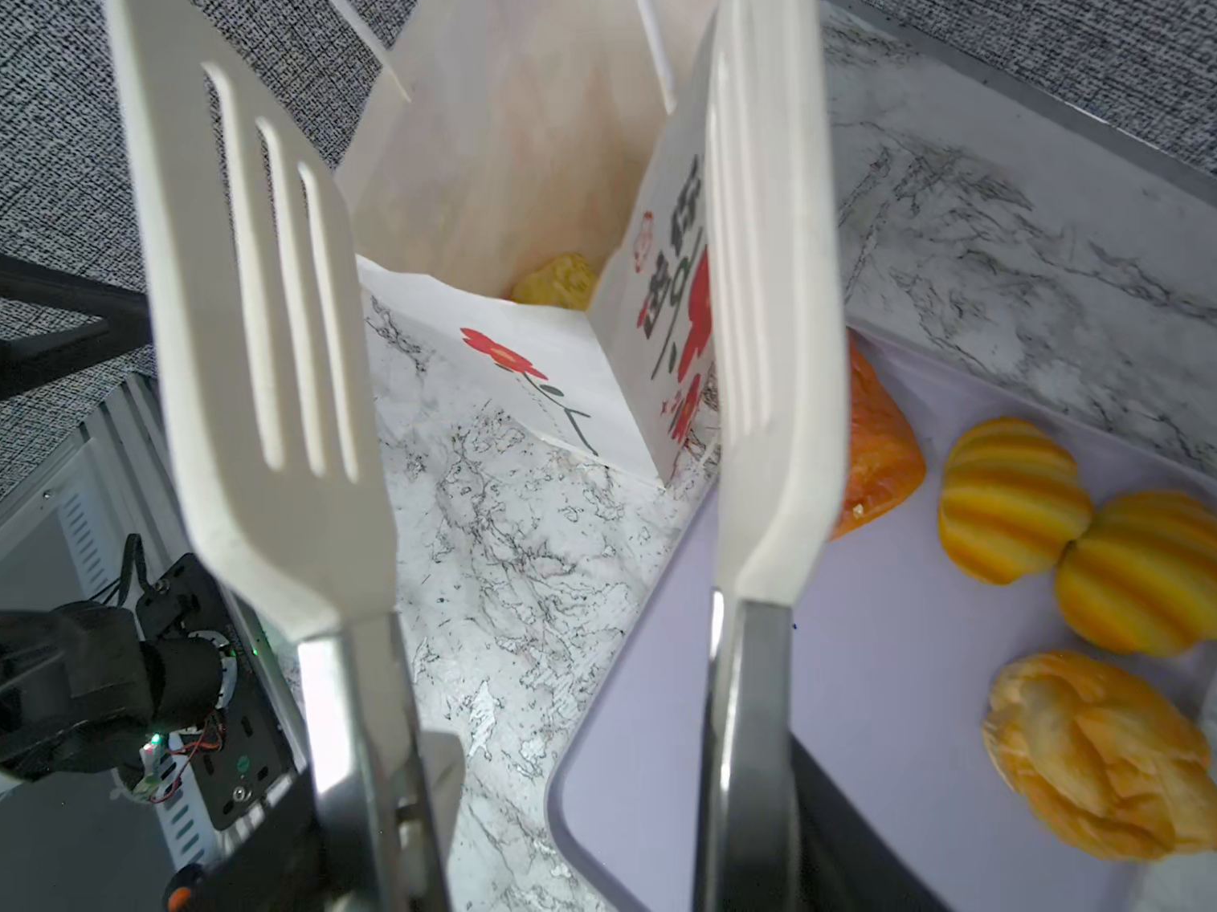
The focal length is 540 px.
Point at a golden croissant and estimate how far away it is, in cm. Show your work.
Position in the image: (1095, 746)
Edges: (1048, 826), (1168, 702)
Size in pixels = √((1168 − 1048)² + (826 − 702)²) = 173 px
Actual size ≈ 7.9 cm
Depth = focal length × actual size / size in pixels = 540 × 7.9 / 173 = 24.7 cm
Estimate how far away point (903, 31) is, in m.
0.449
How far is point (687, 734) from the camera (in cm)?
34.4
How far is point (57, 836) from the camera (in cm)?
43.9
